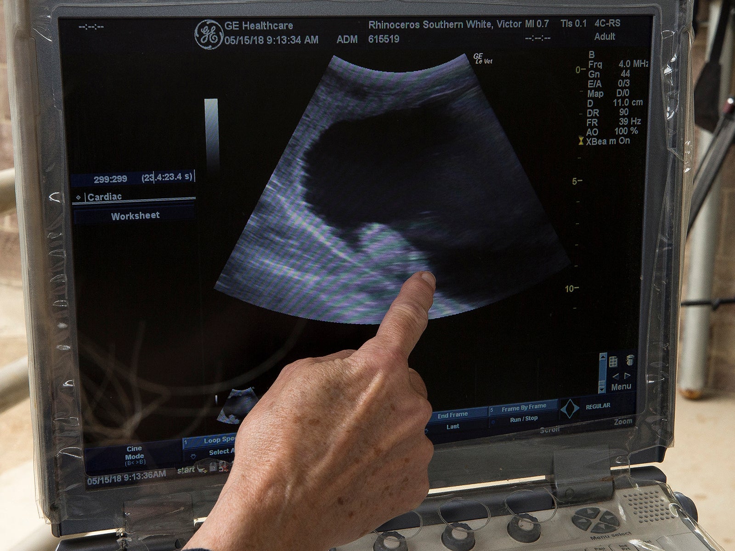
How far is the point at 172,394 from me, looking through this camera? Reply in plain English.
Its depth is about 56.1 cm.
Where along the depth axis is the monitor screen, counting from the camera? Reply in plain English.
Maybe 56.8 cm.
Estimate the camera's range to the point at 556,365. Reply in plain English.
Estimated at 60.5 cm.
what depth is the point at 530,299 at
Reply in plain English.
Somewhere near 59.5 cm.
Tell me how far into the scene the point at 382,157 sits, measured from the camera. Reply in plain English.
About 56.5 cm from the camera.
